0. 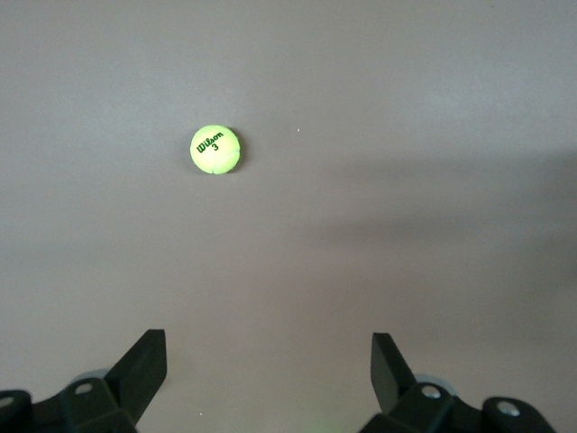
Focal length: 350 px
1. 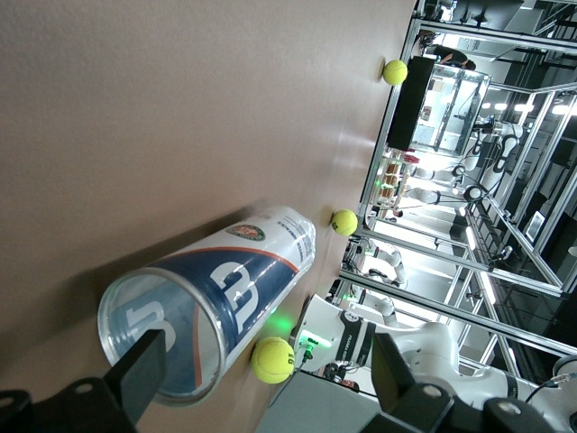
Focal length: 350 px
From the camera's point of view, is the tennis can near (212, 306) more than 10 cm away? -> Yep
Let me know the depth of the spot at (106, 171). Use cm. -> 16.2
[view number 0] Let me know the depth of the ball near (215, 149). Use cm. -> 46.8
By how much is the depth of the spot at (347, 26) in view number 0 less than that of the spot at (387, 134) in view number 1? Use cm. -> 151.0
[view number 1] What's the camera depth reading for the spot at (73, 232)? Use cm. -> 15.5
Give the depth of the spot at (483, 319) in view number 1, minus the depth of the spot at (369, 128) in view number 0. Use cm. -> 96.5
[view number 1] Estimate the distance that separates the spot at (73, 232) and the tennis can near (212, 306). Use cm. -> 7.4
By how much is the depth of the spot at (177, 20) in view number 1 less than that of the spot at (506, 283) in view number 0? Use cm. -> 41.0
